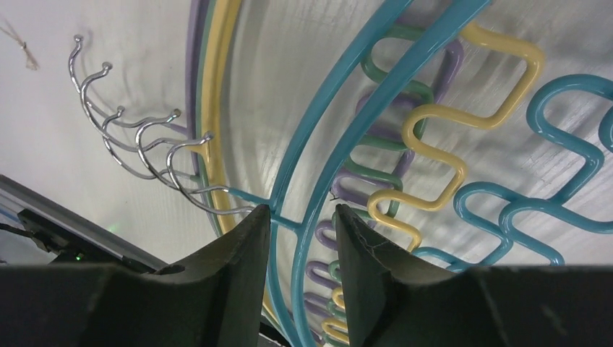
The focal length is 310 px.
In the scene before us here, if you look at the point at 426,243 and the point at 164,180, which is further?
the point at 164,180

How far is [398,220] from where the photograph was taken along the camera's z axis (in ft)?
0.538

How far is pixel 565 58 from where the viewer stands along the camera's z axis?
10.3cm

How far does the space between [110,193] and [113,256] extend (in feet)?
0.433

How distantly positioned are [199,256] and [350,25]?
10.2cm

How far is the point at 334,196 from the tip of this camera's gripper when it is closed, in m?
0.041

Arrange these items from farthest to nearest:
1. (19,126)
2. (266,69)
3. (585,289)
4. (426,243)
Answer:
1. (19,126)
2. (426,243)
3. (266,69)
4. (585,289)

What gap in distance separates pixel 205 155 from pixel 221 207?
39 mm

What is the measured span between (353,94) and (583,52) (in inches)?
3.15

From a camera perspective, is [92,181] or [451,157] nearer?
[451,157]

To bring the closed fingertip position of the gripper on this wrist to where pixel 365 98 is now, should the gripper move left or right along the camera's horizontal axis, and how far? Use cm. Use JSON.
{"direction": "right", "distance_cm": 2.9}

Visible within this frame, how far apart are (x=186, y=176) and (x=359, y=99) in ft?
0.453

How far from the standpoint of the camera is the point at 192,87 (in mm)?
172

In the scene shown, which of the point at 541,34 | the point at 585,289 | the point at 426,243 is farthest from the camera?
the point at 426,243

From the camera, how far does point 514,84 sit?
0.116m

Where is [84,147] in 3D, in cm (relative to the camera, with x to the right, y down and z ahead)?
(-17.8, -2.2, 25.1)

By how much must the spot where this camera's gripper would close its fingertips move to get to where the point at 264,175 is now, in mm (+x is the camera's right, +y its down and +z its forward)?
(-23, -16, 46)

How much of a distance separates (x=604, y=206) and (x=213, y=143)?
0.590ft

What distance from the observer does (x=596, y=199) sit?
0.131 meters

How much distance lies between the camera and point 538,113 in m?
0.108

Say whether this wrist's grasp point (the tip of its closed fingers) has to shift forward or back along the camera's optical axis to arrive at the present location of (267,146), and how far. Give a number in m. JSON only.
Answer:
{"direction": "forward", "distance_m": 0.031}

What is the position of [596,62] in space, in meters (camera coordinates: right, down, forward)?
(0.095, -0.037, 0.101)

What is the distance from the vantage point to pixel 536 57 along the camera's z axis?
96mm

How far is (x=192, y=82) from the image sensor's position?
0.557 ft

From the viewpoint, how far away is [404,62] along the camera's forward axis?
0.103 m

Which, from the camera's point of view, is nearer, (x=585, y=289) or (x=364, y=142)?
(x=585, y=289)

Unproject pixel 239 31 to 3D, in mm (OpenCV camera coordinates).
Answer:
(-30, -66, 143)
